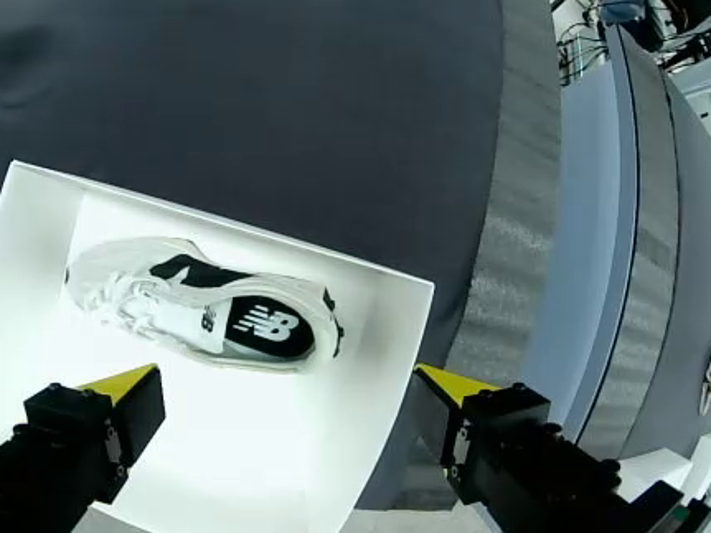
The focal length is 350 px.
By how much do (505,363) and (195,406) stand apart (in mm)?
399

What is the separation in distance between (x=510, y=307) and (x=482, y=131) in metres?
0.232

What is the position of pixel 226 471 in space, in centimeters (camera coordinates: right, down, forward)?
(-14.6, 26.1, 36.1)

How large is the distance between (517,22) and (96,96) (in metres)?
0.656

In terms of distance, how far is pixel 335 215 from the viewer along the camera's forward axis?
0.381 m

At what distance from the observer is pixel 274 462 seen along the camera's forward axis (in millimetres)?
373

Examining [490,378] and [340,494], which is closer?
[340,494]

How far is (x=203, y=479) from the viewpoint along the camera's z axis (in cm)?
35.4

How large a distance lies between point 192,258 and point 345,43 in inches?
12.65

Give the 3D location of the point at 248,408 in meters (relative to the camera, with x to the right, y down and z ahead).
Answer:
(-0.117, 0.166, 0.366)

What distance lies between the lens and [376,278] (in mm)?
391

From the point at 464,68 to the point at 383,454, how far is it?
522 millimetres

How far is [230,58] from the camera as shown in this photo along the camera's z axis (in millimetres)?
349

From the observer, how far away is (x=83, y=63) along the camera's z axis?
11.97 inches

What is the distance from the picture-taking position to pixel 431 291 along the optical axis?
0.252 metres

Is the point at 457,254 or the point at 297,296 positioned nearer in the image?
the point at 297,296

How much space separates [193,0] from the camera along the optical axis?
333mm

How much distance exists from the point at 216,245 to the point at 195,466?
0.282 meters

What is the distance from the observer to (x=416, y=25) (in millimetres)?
397

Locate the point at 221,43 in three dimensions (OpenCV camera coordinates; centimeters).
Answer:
(-15.6, -27.8, 34.6)
